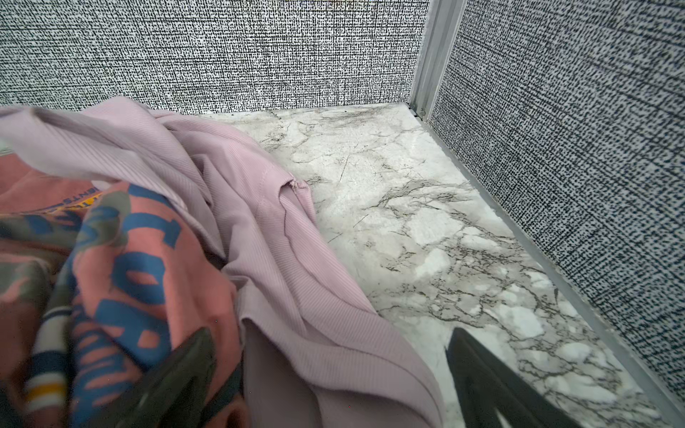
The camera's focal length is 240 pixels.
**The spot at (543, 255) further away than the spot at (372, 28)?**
No.

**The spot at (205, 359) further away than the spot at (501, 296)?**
No.

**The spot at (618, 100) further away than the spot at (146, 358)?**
Yes.

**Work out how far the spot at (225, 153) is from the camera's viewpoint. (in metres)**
Roughly 0.214 m.

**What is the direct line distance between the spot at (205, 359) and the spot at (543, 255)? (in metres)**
Roughly 0.352 m.

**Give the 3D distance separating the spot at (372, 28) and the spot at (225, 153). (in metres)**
Roughly 0.325 m.

